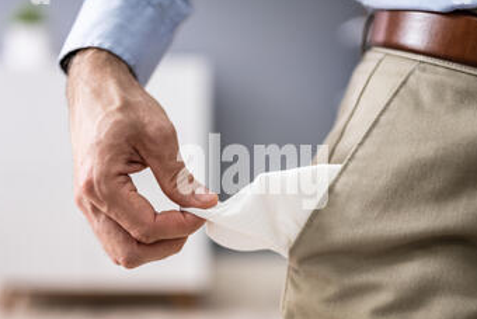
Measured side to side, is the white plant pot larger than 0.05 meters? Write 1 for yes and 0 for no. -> 1
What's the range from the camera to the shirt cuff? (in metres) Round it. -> From where the picture was taken, the shirt cuff is about 0.9 meters away.
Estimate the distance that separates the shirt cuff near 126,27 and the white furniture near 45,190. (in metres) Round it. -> In the real scene, the shirt cuff near 126,27 and the white furniture near 45,190 are separated by 1.6 meters, point to point.
